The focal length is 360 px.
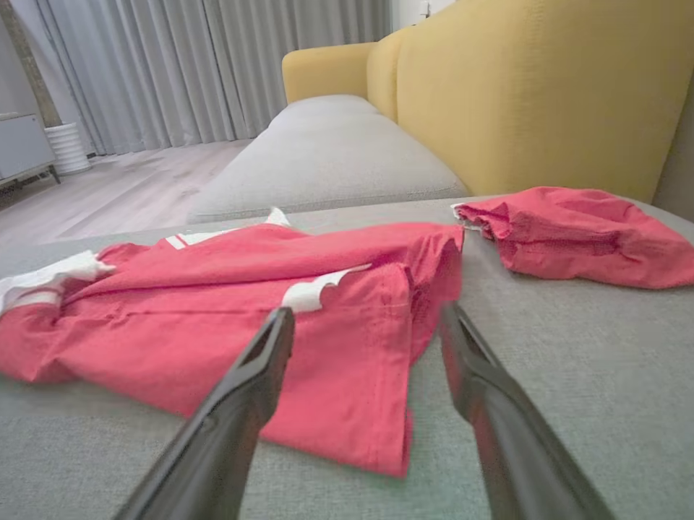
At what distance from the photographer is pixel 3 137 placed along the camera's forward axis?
7.081ft

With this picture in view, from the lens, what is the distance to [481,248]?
32.7 centimetres

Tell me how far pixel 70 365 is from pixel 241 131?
358.2cm

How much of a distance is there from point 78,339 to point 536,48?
642 mm

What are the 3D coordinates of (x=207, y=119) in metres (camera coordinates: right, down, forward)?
(-1.270, -1.281, 3.414)

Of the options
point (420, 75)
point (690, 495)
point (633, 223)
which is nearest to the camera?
point (690, 495)

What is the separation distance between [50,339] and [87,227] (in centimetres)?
176.8

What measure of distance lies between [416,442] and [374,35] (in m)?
3.627

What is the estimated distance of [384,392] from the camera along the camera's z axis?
18.2 cm

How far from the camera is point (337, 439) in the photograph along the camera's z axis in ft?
0.562

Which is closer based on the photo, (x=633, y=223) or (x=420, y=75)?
(x=633, y=223)

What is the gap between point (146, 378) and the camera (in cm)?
19.9

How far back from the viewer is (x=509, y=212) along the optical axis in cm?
27.0

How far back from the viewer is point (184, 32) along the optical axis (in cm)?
311.4

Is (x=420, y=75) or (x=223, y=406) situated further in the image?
(x=420, y=75)

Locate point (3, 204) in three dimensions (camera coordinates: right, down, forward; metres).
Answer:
(-2.126, -0.348, 2.248)

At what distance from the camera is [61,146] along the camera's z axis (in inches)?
107.21
